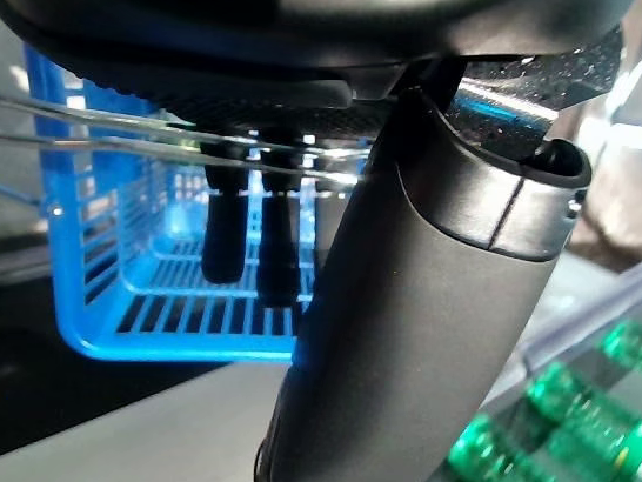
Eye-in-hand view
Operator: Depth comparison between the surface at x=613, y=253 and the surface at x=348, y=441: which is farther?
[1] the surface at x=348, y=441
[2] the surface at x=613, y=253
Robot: 2
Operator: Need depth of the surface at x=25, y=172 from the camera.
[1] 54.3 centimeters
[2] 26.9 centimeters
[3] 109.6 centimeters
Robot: 1
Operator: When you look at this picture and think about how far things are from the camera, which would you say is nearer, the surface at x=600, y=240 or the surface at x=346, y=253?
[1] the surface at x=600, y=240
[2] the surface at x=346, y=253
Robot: 2
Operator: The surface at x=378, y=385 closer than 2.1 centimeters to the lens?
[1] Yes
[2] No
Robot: 2
